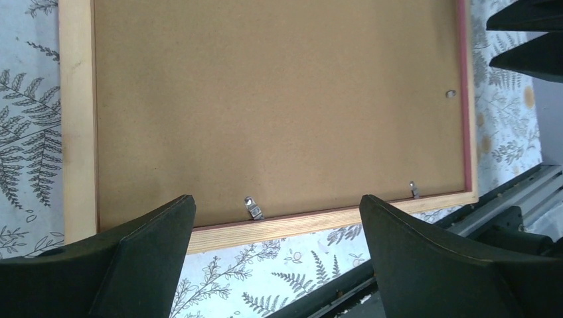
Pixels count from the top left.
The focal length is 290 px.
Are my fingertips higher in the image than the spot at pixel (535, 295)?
Yes

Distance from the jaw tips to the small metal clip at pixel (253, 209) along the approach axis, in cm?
About 3.9cm

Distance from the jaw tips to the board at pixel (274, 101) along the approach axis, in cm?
About 11.8cm

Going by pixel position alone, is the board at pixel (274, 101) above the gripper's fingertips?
Yes

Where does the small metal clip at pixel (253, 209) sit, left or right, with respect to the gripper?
Left

